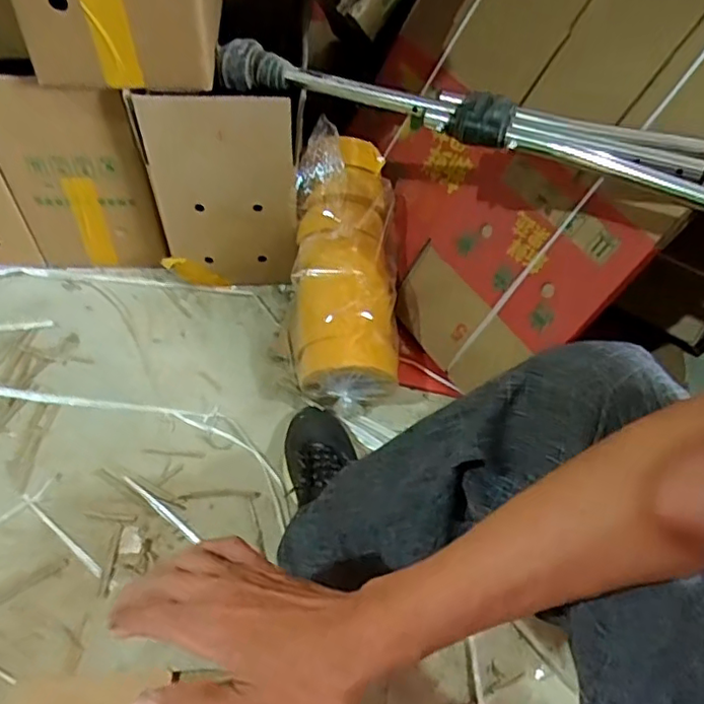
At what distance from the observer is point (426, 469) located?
54.3 centimetres

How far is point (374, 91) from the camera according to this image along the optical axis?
0.715 metres

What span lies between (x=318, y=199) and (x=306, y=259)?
0.100m

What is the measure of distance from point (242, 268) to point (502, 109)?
1.555ft

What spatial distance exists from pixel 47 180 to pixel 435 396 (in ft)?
2.046

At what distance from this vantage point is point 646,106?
705mm

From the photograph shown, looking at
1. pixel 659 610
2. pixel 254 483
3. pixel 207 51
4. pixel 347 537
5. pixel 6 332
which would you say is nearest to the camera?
pixel 659 610

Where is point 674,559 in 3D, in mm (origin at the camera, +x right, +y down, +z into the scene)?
(171, 110, 328)

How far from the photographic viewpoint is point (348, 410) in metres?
0.874

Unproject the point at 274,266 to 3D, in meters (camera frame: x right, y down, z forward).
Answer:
(-0.123, -0.136, 0.980)

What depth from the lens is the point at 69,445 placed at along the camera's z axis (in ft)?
2.721

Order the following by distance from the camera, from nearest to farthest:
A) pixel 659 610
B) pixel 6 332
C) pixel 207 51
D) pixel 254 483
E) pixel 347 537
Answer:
1. pixel 659 610
2. pixel 347 537
3. pixel 207 51
4. pixel 254 483
5. pixel 6 332

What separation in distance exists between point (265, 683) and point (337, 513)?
29.8cm

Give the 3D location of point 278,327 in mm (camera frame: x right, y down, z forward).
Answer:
(-115, -39, 967)

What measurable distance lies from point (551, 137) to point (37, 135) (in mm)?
631

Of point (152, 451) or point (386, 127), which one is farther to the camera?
point (386, 127)

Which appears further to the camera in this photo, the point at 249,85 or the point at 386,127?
the point at 386,127

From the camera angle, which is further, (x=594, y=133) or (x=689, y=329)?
(x=689, y=329)

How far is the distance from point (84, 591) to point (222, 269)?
0.495m

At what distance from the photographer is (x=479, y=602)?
34.1cm

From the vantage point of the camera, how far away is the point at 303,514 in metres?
0.658

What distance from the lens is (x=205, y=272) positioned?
0.977 meters

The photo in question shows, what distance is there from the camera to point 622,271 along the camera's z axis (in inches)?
28.86
